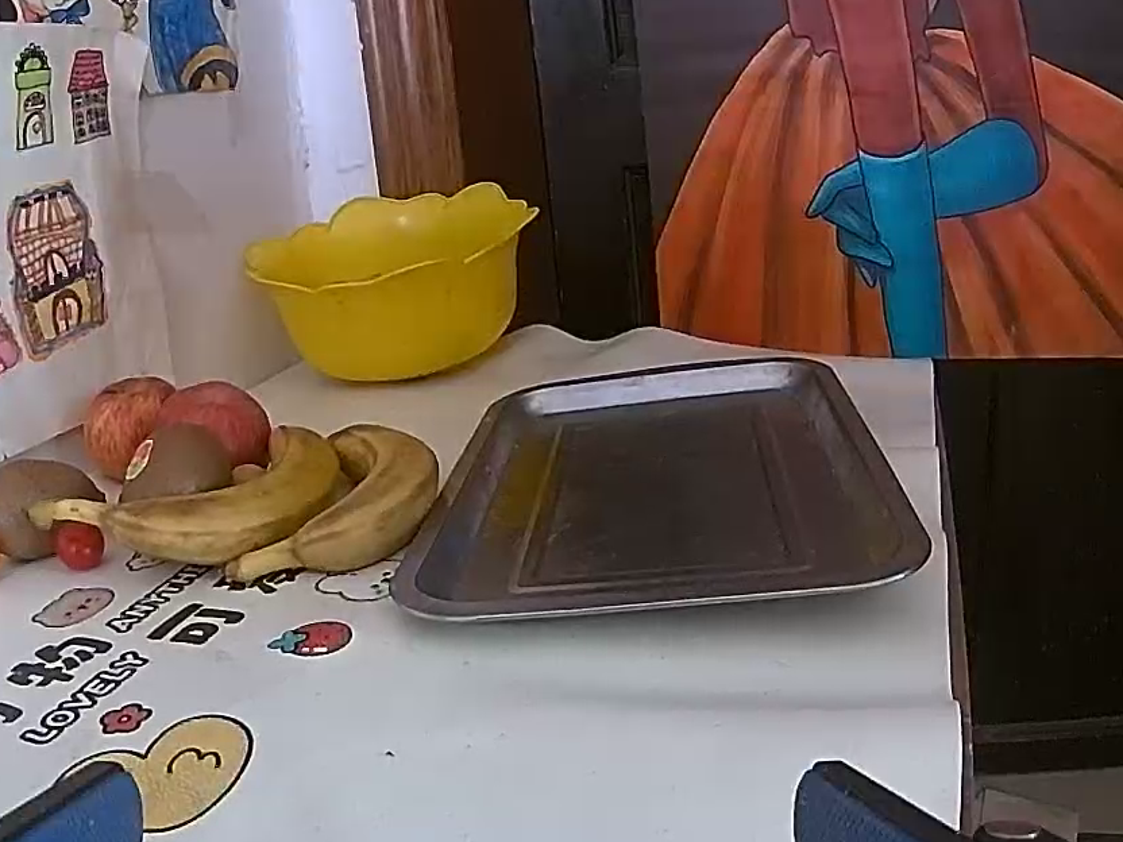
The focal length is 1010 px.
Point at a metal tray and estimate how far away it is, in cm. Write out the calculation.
Pixel: (693, 483)
Edge pixels: (437, 506), (890, 467)
Span in the image = √((890 − 437)² + (506 − 467)²) = 455 px
Physical span ≈ 20.5 cm
Depth = focal length × physical span / span in the image = 1010 × 20.5 / 455 = 45.5 cm
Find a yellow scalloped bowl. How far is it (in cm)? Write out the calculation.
Pixel: (400, 289)
Edge pixels: (274, 302), (516, 271)
Span in the image = √((516 − 274)² + (302 − 271)²) = 244 px
Physical span ≈ 17.2 cm
Depth = focal length × physical span / span in the image = 1010 × 17.2 / 244 = 71.2 cm
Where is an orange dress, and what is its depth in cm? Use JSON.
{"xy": [1081, 265], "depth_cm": 89.3}
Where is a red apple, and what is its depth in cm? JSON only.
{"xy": [122, 417], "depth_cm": 56.2}
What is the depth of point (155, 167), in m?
0.657
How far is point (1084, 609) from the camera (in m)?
1.045
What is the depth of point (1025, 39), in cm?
81.7
